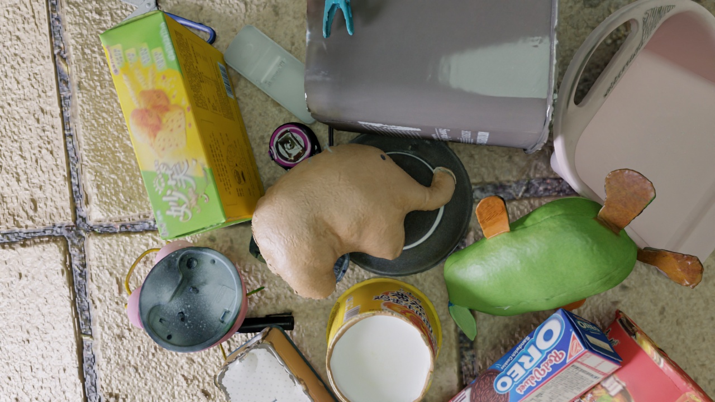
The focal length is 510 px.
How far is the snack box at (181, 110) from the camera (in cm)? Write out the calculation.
Edge pixels: (150, 11), (216, 229)
Actual span across the view ~ 24.4 cm
Span in the image = sqrt((216 - 150)**2 + (229 - 11)**2) = 228 px
Depth = focal length * actual span / span in the image = 510 * 24.4 / 228 = 54.6 cm
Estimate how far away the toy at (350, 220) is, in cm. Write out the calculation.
Edge pixels: (271, 272), (451, 171)
Actual span across the view ~ 22.1 cm
Span in the image = sqrt((451 - 271)**2 + (272 - 171)**2) = 206 px
Depth = focal length * actual span / span in the image = 510 * 22.1 / 206 = 54.7 cm
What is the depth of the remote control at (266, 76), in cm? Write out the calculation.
Edge pixels: (225, 50), (314, 120)
Actual span across the view ~ 13.4 cm
Span in the image = sqrt((314 - 225)**2 + (120 - 50)**2) = 113 px
Depth = focal length * actual span / span in the image = 510 * 13.4 / 113 = 60.5 cm
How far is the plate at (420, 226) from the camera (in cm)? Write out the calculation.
Edge pixels: (402, 137), (402, 276)
Actual span across the view ~ 16.2 cm
Span in the image = 276 - 137 = 139 px
Depth = focal length * actual span / span in the image = 510 * 16.2 / 139 = 59.4 cm
